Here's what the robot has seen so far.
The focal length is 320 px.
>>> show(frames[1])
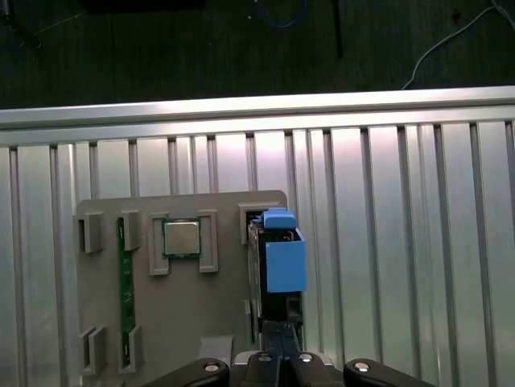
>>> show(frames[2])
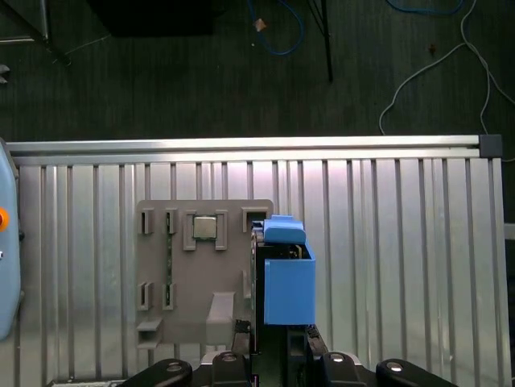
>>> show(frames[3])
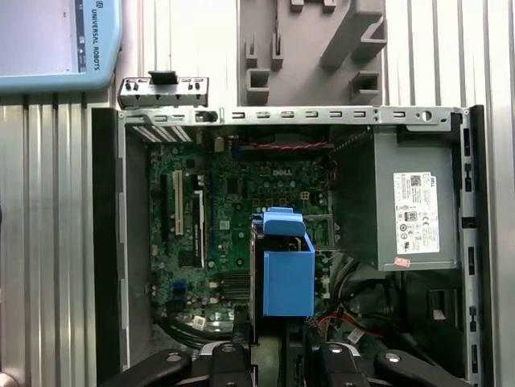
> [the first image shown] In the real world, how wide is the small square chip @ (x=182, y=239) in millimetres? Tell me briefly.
32 mm or so.
